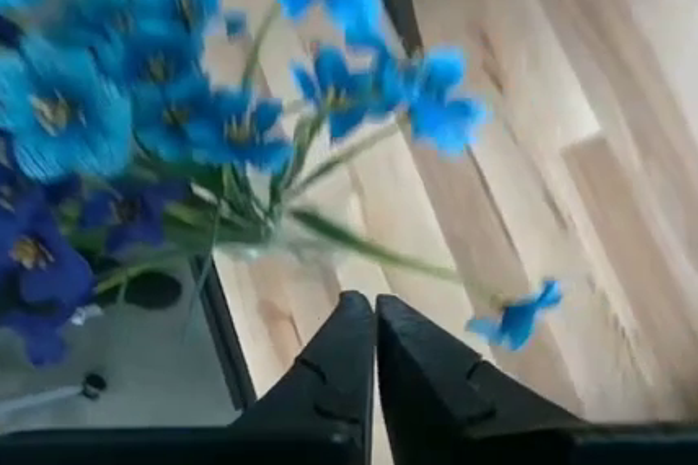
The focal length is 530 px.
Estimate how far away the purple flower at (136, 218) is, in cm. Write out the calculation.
Real size ≈ 1.8 cm
Opposite edges: (131, 187), (141, 241)
Apparent size = sqrt((141 - 131)^2 + (241 - 187)^2) = 55 px
Depth = focal length * real size / apparent size = 530 * 1.8 / 55 = 17.3 cm
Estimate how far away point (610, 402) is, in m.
0.356
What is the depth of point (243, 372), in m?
0.422
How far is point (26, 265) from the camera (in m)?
0.159
